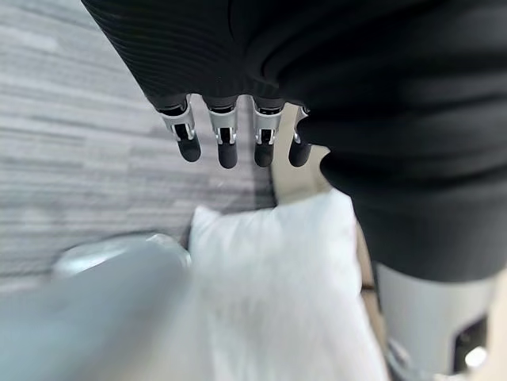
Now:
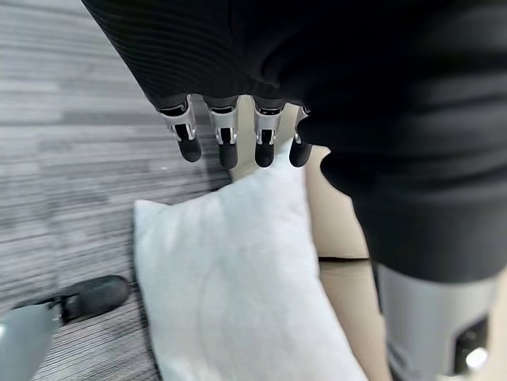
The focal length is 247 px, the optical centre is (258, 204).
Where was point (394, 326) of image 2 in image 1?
on the gripper
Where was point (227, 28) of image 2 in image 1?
on the gripper
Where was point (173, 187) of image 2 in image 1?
[226, 201]
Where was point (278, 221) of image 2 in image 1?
[329, 240]
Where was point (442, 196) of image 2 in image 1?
on the gripper
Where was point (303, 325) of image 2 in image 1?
[343, 335]
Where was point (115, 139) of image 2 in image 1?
hidden
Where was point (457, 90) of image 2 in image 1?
on the gripper
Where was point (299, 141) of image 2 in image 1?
on the gripper
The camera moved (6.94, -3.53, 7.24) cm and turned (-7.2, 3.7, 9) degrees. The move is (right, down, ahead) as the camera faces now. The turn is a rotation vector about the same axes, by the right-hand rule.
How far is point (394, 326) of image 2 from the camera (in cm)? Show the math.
Same point in image 1: it moves with the camera, so can't triangulate
Depth by eye ≈ 7.0 cm
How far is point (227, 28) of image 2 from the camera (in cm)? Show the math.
Same point in image 1: it moves with the camera, so can't triangulate
Depth by eye ≈ 6.9 cm
